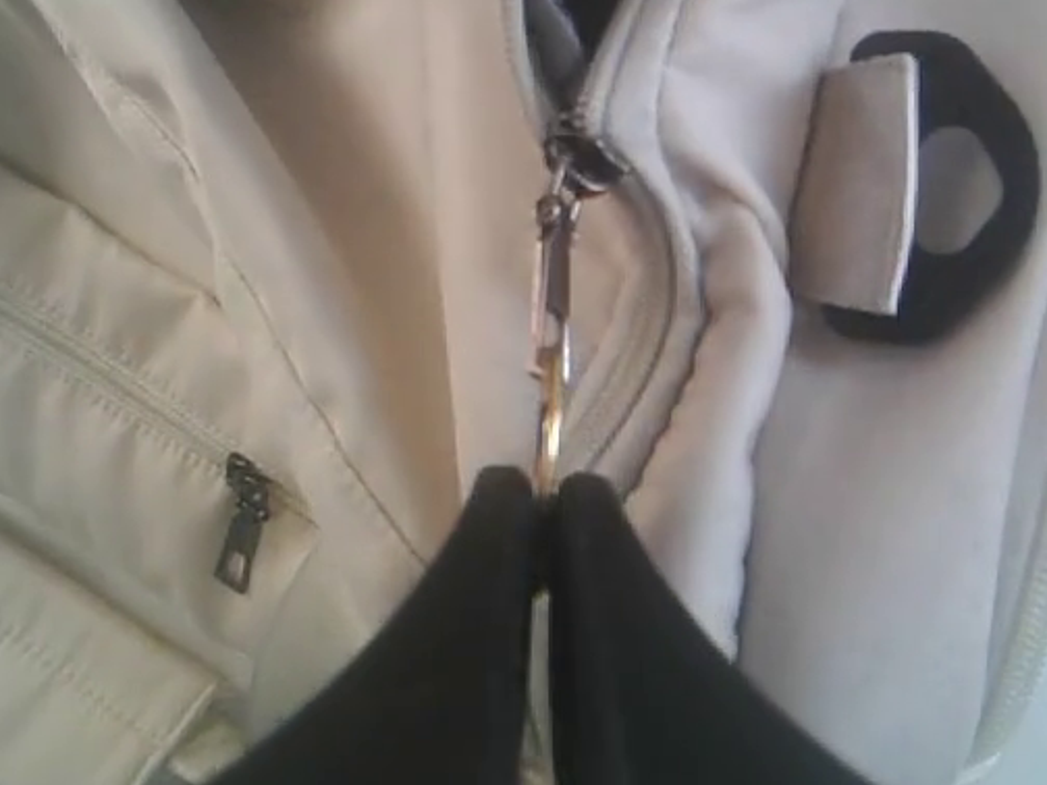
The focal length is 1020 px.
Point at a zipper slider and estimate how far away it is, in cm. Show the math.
Position in the image: (250, 484)
Opposite edges: (237, 592), (251, 462)
Span in pixels = √((251 − 237)² + (592 − 462)²) = 131 px
True span ≈ 3.8 cm
Distance from the camera = focal length × true span ÷ span in pixels = 1020 × 3.8 ÷ 131 = 29.6 cm
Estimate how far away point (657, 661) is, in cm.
7.9
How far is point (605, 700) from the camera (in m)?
0.073
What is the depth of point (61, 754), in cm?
31.6
